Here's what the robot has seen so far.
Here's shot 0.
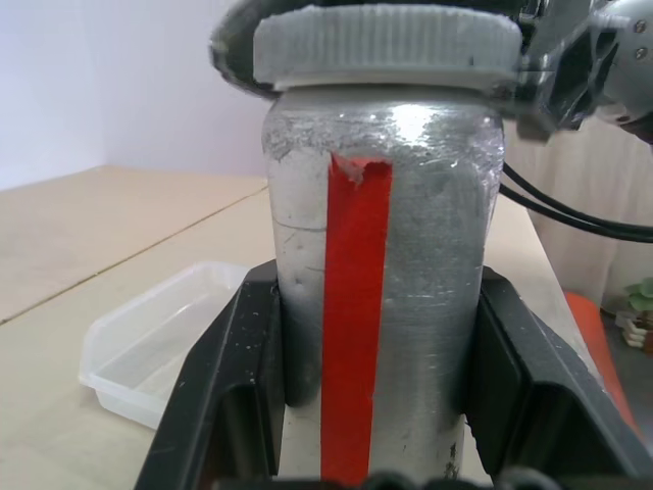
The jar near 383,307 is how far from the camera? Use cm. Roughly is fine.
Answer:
6 cm
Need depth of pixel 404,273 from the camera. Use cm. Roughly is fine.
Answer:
6 cm
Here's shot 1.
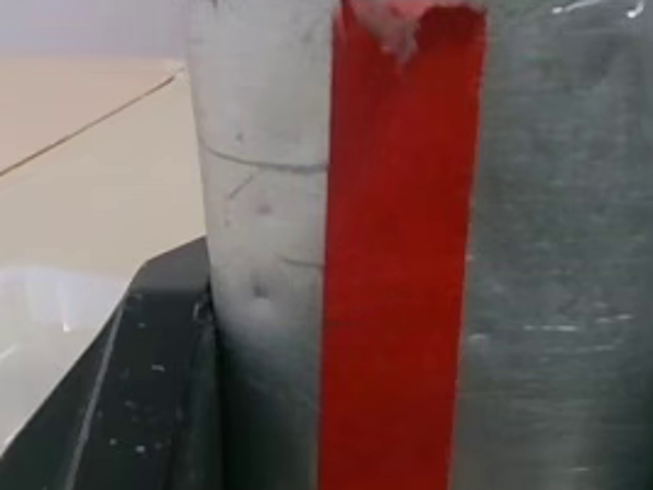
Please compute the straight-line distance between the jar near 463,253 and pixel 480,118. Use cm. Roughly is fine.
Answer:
1 cm
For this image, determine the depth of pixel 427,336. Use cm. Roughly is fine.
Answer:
6 cm
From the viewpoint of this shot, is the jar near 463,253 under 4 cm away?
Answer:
no
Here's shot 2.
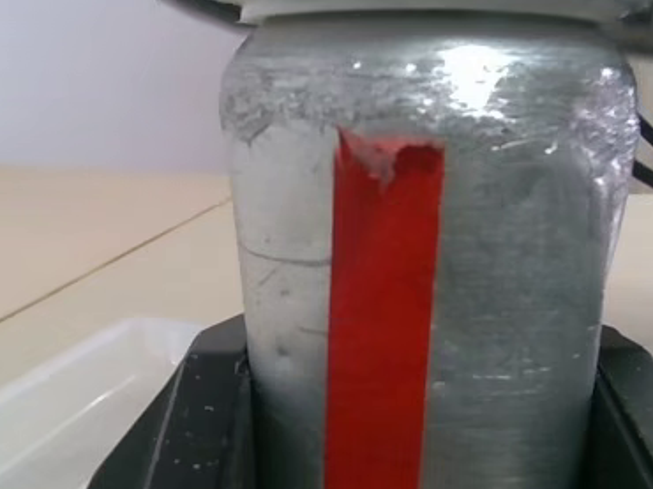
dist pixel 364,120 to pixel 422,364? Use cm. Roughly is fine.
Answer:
2 cm
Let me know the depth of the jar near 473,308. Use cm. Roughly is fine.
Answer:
6 cm
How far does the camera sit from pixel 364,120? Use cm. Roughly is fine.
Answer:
6 cm
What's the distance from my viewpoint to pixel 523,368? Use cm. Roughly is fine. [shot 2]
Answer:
6 cm
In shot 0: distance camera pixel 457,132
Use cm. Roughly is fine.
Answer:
6 cm
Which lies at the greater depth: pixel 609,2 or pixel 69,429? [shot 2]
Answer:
pixel 69,429
